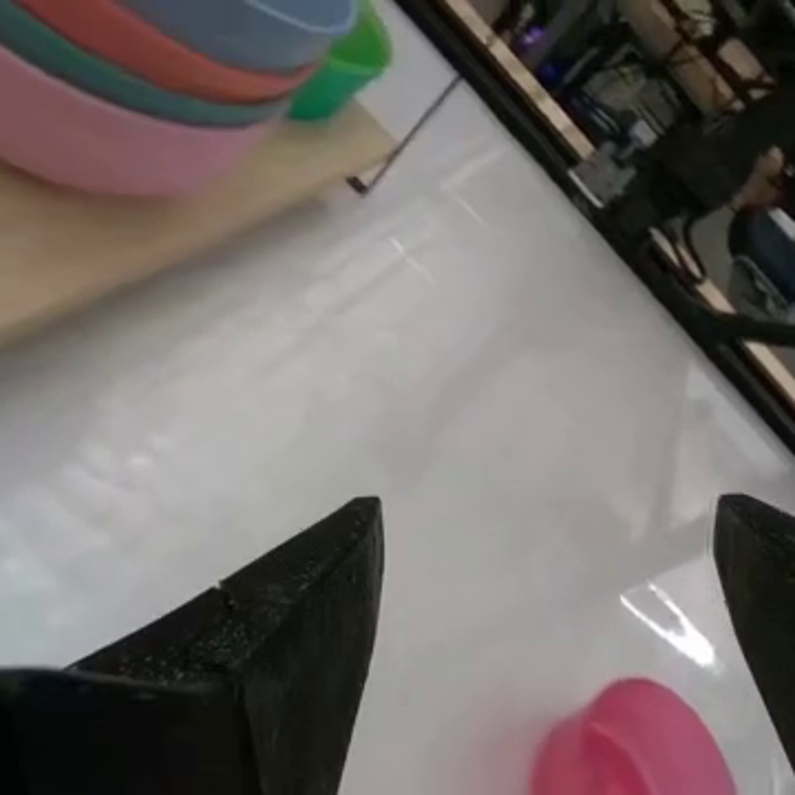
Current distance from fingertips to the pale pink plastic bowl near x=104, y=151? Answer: 9.0 inches
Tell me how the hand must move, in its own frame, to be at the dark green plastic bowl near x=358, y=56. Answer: 3.5 inches left, 4.2 inches up and 15.0 inches forward
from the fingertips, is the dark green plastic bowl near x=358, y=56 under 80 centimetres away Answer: yes
